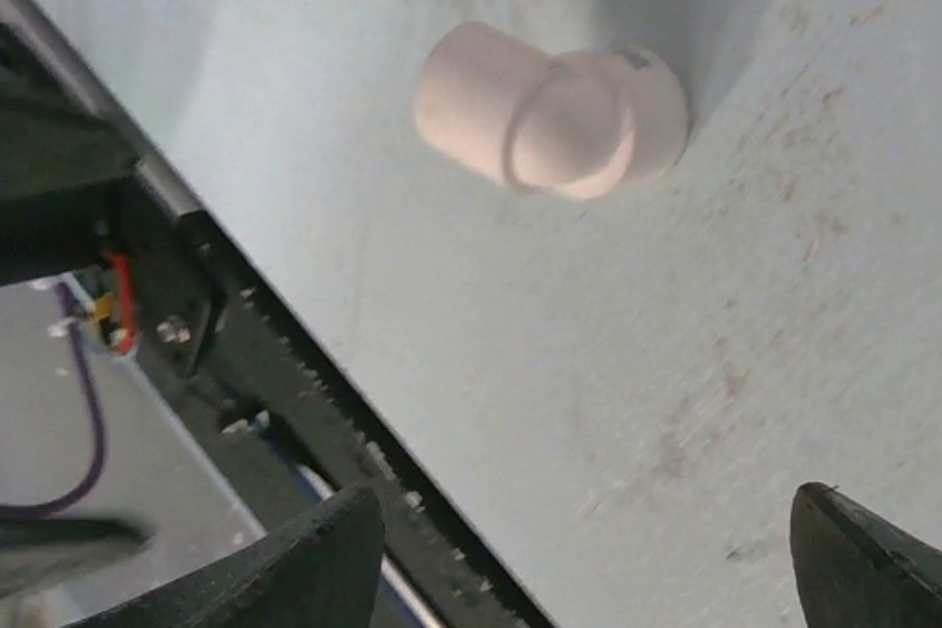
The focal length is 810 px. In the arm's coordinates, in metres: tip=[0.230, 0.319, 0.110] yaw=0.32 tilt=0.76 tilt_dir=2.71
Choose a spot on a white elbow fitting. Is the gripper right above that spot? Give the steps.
White elbow fitting: pixel (567, 124)
Going straight down, the gripper lands at: (794, 345)
Offset right in the image ≈ -0.044 m
Offset up in the image ≈ 0.061 m
Image right, in the arm's axes = (cos(yaw), sin(yaw)) = (cos(0.32), sin(0.32)) = (0.949, 0.315)
Image up, in the arm's axes = (-sin(yaw), cos(yaw)) = (-0.315, 0.949)
Move = offset right × image right + offset up × image up = -0.044 × (0.949, 0.315) + 0.061 × (-0.315, 0.949) = (-0.061, 0.044) m
New position = tip + move = (0.230, 0.319) + (-0.061, 0.044) = (0.169, 0.363) m
Length of the move = √((-0.061)² + 0.044²) = 0.075 m
Lined up (within 0.02 m)? 0.075 ≥ 0.02, so no
